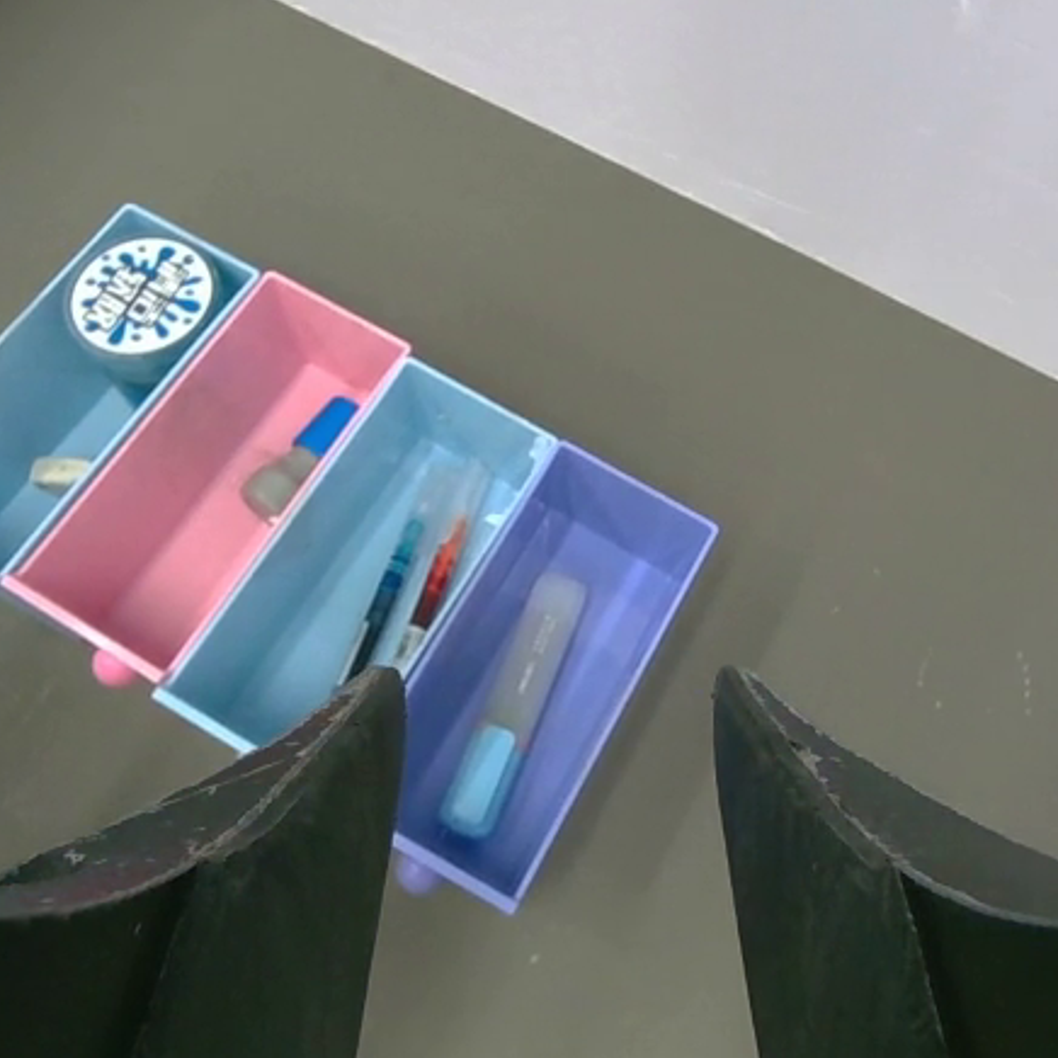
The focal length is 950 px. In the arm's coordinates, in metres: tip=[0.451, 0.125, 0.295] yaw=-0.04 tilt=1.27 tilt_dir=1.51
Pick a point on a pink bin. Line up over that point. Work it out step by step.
Pink bin: at (154, 547)
Going straight down, the gripper lands at: (518, 854)
Error right in the picture ≈ -0.167 m
Error up in the picture ≈ 0.130 m
Picture right, in the arm's axes = (cos(yaw), sin(yaw)) = (cos(-0.04), sin(-0.04)) = (0.999, -0.040)
Picture up, in the arm's axes = (-sin(yaw), cos(yaw)) = (0.040, 0.999)
Move = error right · picture right + error up · picture up = -0.167 · (0.999, -0.040) + 0.130 · (0.040, 0.999) = (-0.162, 0.137) m
New position = tip + move = (0.451, 0.125) + (-0.162, 0.137) = (0.289, 0.262) m
Distance to move = √((-0.162)² + 0.137²) = 0.212 m
Lined up before moving (within 0.02 m)? 0.212 ≥ 0.02, so no
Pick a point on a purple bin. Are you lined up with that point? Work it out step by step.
Purple bin: at (590, 522)
Going straight down, the gripper lands at: (518, 854)
Error right in the picture ≈ 0.029 m
Error up in the picture ≈ 0.145 m
Picture right, in the arm's axes = (cos(yaw), sin(yaw)) = (cos(-0.04), sin(-0.04)) = (0.999, -0.040)
Picture up, in the arm's axes = (-sin(yaw), cos(yaw)) = (0.040, 0.999)
Move = error right · picture right + error up · picture up = 0.029 · (0.999, -0.040) + 0.145 · (0.040, 0.999) = (0.035, 0.144) m
New position = tip + move = (0.451, 0.125) + (0.035, 0.144) = (0.486, 0.269) m
Distance to move = √(0.035² + 0.144²) = 0.148 m
Lined up (within 0.02 m)? 0.148 ≥ 0.02, so no
